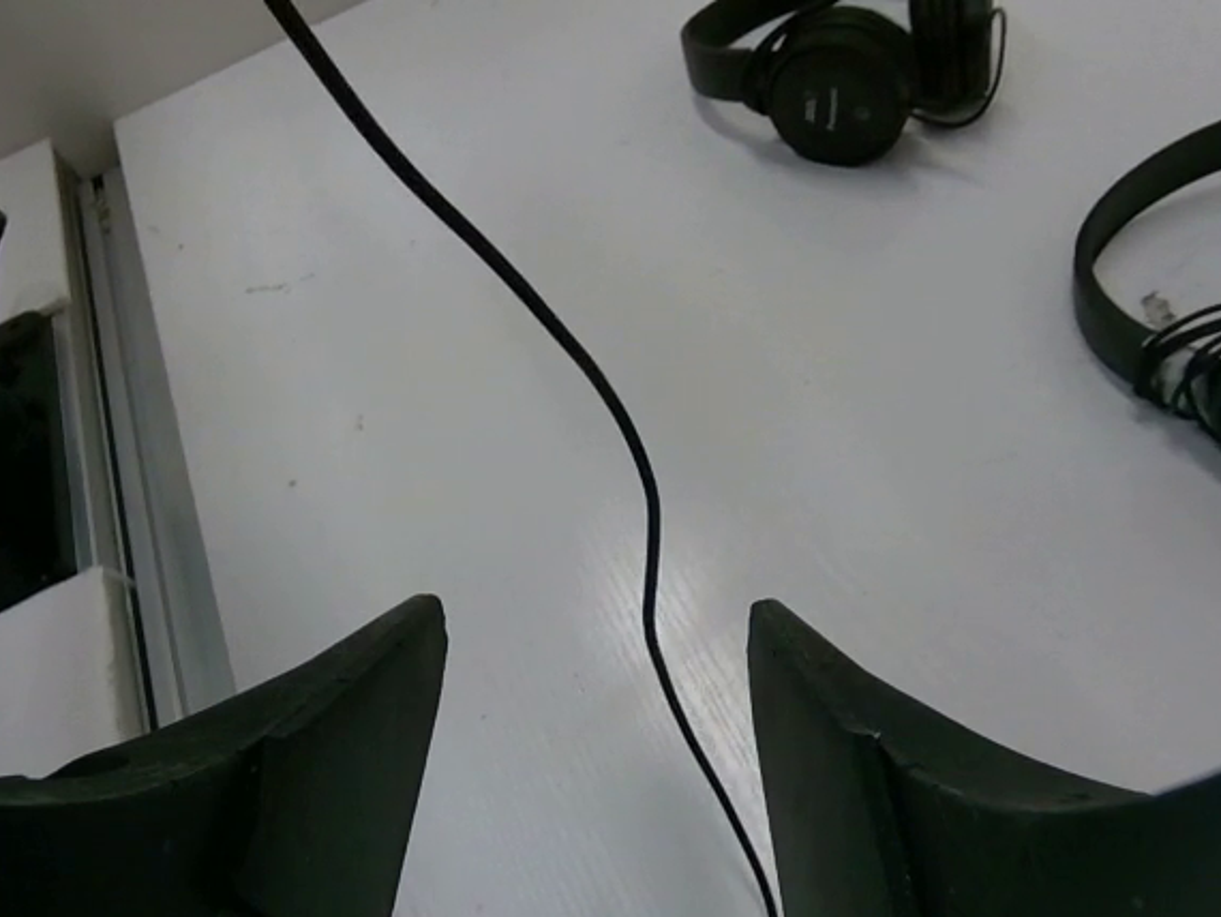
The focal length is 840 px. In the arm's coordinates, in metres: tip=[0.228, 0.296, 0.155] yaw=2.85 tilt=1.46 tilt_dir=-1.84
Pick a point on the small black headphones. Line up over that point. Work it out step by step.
Small black headphones: at (836, 76)
Spot straight below the gripper: (699, 813)
Error right in the picture: about 0.083 m
Error up in the picture: about 0.297 m
Picture right, in the arm's axes = (cos(yaw), sin(yaw)) = (cos(2.85), sin(2.85)) = (-0.958, 0.287)
Picture up, in the arm's axes = (-sin(yaw), cos(yaw)) = (-0.287, -0.958)
Move = error right * picture right + error up * picture up = 0.083 * (-0.958, 0.287) + 0.297 * (-0.287, -0.958) = (-0.165, -0.261) m
Target = tip + move = (0.228, 0.296) + (-0.165, -0.261) = (0.063, 0.035) m
Length of the move = sqrt((-0.165)^2 + (-0.261)^2) = 0.309 m
Lined up before moving (within 0.02 m)? 0.309 >= 0.02, so no
